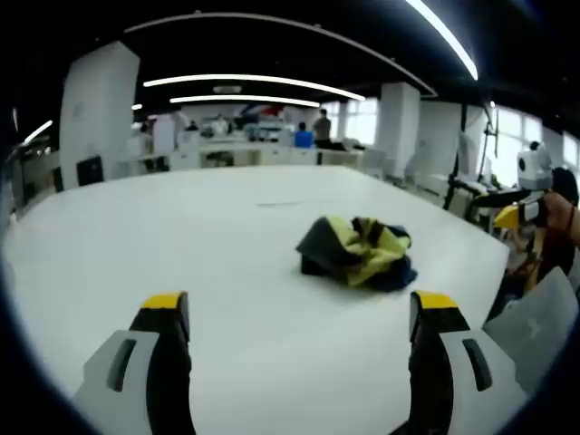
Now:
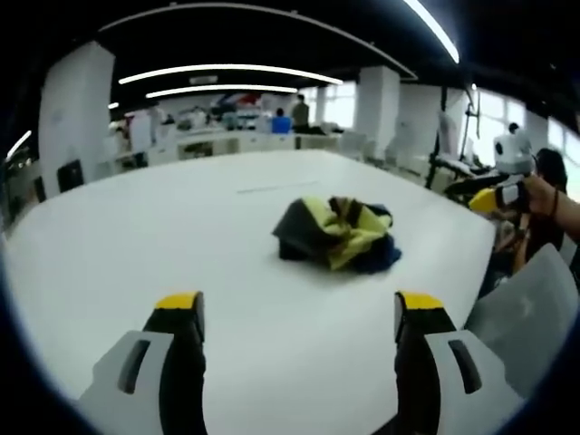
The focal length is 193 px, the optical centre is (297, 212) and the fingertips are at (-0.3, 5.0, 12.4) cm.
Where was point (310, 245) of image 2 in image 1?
[331, 262]
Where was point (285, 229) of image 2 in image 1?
[309, 246]
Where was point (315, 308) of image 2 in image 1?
[332, 322]
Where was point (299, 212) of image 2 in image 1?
[323, 230]
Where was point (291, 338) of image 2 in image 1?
[306, 349]
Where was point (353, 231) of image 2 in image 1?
[373, 251]
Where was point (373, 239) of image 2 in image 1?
[392, 260]
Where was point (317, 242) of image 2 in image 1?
[338, 260]
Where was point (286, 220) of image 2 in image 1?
[310, 237]
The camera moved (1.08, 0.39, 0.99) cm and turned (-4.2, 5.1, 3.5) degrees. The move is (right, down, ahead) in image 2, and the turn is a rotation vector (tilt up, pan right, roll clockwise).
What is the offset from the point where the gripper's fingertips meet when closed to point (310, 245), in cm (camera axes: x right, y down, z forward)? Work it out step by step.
Match in image 1: (331, 262)
Lens distortion: small
Without the rotation = (331, 262) rotated by (4.2, -5.1, -3.5) degrees = (316, 245)
Shift in x = 316 - 310 = 6 px, too small to triangulate
Estimated depth: about 26.7 cm
Right of the camera = (x - centre x) * depth / focal length = (310 - 297) * 26.7 / 193 = 1.8 cm
Down from the camera = (y - centre y) * depth / focal length = (245 - 212) * 26.7 / 193 = 4.6 cm
From the fingertips = (right, down, depth) - fingertips = (1.8, 4.6, 26.7) - (-0.3, 5.0, 12.4) = (2.1, -0.4, 14.3) cm
Between the fingers? no
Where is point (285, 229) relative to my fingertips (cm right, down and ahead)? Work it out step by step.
Match in image 1: (309, 246)
Lens distortion: small
Without the rotation = (309, 246) rotated by (4.2, -5.1, -3.5) degrees = (293, 231)
Shift in x = 293 - 285 = 8 px, too small to triangulate
Estimated depth: about 28.7 cm
Right of the camera = (x - centre x) * depth / focal length = (285 - 297) * 28.7 / 193 = -1.8 cm
Down from the camera = (y - centre y) * depth / focal length = (229 - 212) * 28.7 / 193 = 2.5 cm
From the fingertips = (right, down, depth) - fingertips = (-1.8, 2.5, 28.7) - (-0.3, 5.0, 12.4) = (-1.5, -2.5, 16.3) cm
Between the fingers? no
